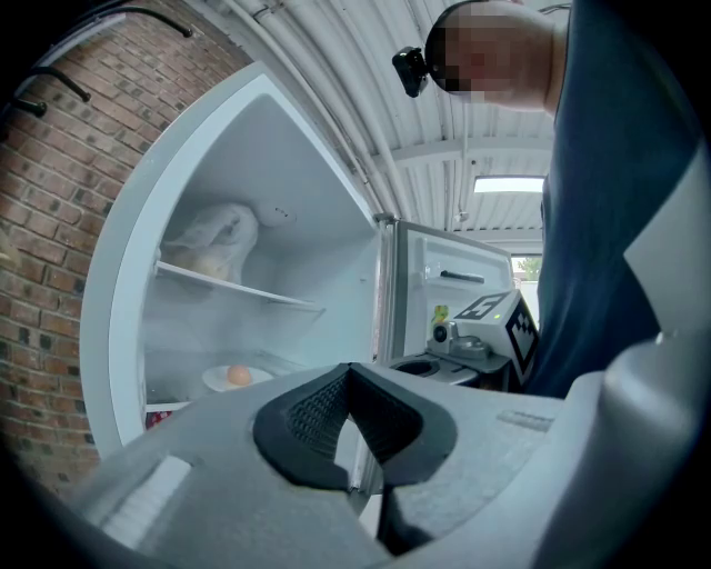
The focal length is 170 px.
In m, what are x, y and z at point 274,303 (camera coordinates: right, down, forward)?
(-0.308, 0.082, 0.599)

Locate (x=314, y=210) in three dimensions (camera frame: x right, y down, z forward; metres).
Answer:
(-0.101, -0.177, 0.388)

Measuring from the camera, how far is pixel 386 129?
4.499ft

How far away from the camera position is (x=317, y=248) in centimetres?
57.5

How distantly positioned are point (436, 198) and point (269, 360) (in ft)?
9.21

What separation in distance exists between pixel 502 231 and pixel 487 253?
3.30m

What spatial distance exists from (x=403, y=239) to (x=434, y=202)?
8.149 ft

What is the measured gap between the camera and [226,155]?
0.21 meters

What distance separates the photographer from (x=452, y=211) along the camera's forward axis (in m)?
2.40

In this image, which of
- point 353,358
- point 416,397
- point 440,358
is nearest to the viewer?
point 416,397

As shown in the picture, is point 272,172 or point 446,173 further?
point 446,173

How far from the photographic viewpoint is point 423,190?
2163 millimetres

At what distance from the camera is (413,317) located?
39.7 centimetres

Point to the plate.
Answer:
(217,379)

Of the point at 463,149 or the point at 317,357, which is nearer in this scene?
the point at 317,357

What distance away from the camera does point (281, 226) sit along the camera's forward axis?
1.475 ft

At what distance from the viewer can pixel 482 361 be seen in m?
0.11

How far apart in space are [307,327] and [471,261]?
55.2 cm
